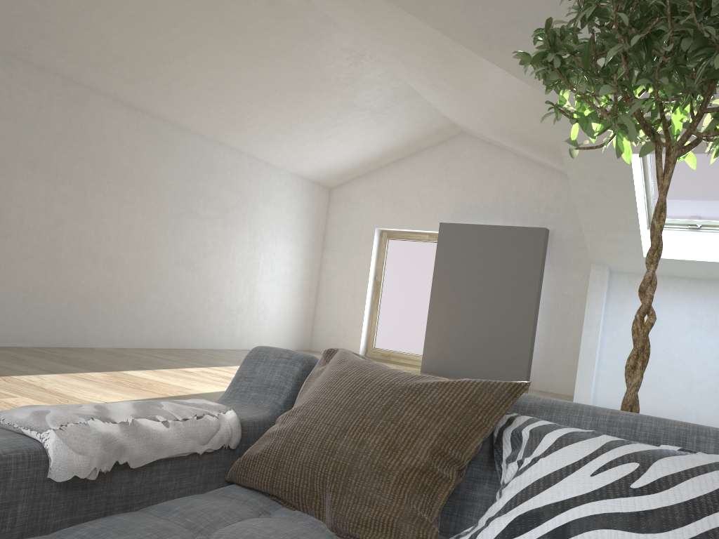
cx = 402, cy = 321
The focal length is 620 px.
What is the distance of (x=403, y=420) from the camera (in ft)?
3.91

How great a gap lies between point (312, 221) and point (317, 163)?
1.10m

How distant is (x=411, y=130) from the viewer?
29.8 feet

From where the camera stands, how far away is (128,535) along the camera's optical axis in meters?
1.01

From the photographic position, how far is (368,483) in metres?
1.14

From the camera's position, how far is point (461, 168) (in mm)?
9496

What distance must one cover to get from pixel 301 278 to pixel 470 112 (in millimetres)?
4024

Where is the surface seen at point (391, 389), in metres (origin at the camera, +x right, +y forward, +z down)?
(-0.02, 1.26, 0.14)

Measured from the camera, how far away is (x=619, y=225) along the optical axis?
6.61 metres

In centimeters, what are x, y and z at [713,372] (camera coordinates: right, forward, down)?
(350, 702, 58)

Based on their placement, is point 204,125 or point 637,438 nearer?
point 637,438

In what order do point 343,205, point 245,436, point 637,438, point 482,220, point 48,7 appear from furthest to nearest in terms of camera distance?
point 343,205 > point 482,220 > point 48,7 > point 245,436 > point 637,438

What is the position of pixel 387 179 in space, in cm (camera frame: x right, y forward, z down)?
(-24, 1008, -230)

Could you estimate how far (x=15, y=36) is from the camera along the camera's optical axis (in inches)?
223

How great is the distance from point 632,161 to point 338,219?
19.0 feet

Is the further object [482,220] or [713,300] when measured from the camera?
[482,220]

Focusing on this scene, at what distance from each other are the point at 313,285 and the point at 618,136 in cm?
917

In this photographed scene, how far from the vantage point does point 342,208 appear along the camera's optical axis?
10.5 meters

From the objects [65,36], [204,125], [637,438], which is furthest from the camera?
[204,125]

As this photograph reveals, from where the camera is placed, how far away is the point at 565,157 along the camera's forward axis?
5.83 m

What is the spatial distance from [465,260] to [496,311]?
890mm

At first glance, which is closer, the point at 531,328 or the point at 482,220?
the point at 531,328

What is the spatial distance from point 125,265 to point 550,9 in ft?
17.6
